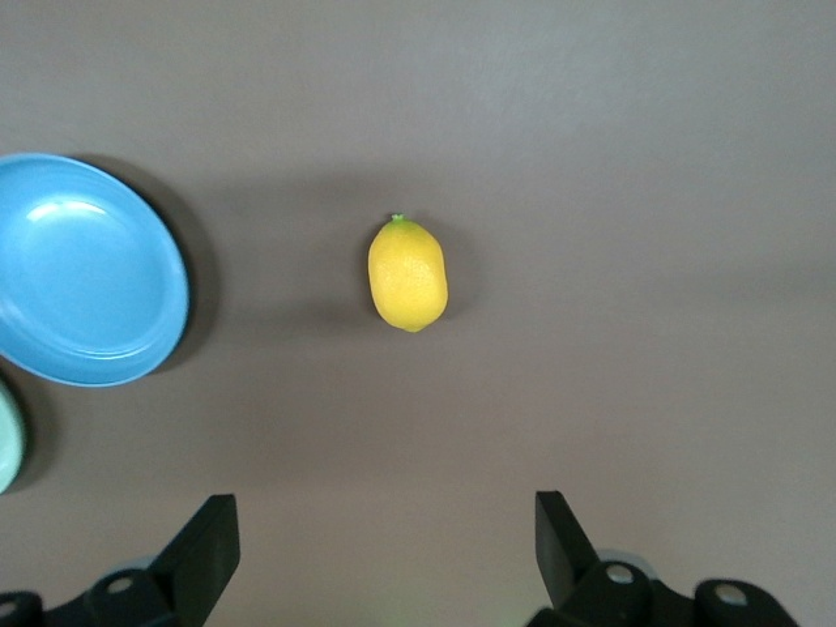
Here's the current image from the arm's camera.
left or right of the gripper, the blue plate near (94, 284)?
My answer: left.
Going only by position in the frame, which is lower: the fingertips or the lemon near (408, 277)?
In the frame, the fingertips appear lower than the lemon near (408, 277).
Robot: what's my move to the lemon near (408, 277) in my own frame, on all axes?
0.3 centimetres right, 6.3 centimetres up and 21.8 centimetres forward to reach the lemon near (408, 277).
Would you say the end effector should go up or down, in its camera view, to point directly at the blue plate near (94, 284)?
That's a move up.
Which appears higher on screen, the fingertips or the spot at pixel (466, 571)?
The fingertips are higher in the picture.
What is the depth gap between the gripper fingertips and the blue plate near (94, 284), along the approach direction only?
28.0 centimetres ahead.
